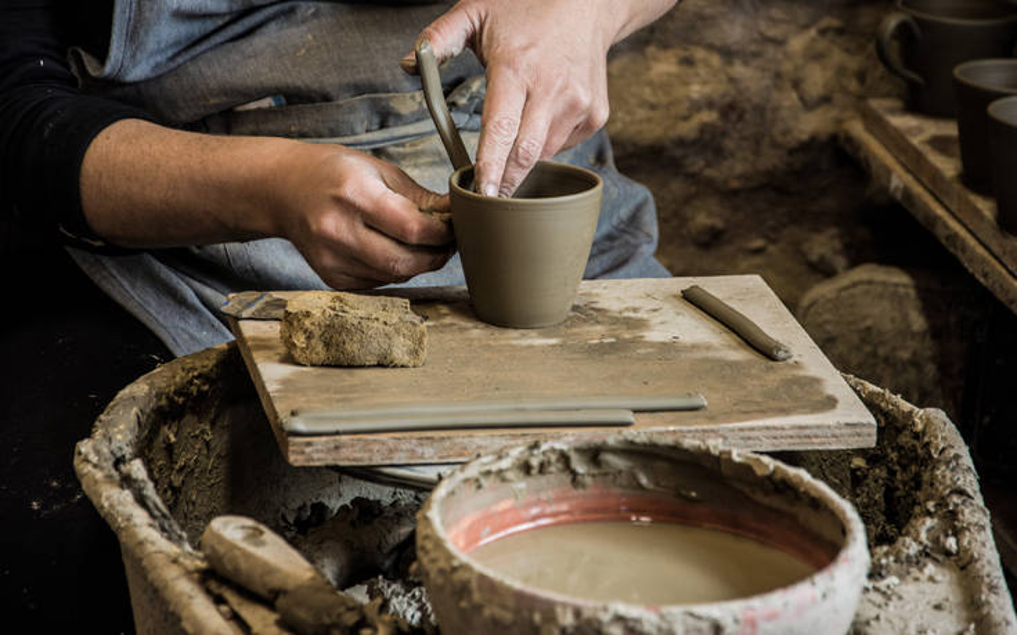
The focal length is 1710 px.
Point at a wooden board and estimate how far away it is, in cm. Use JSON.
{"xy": [576, 364], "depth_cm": 99.8}
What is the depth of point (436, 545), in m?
0.761
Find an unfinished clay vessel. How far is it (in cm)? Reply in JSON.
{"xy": [526, 244], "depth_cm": 101.9}
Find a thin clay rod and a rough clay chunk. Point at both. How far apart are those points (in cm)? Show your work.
Thin clay rod: pixel (511, 406), depth ≈ 92.7 cm
Rough clay chunk: pixel (353, 331), depth ≈ 97.3 cm
Gap across the image ≈ 9.9 cm
Depth gap = 97.3 − 92.7 = 4.6 cm
Straight-line distance = √(gap across the image² + depth gap²) = √(9.9² + 4.6²) = 10.9 cm
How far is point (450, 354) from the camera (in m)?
1.008
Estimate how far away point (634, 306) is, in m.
1.088
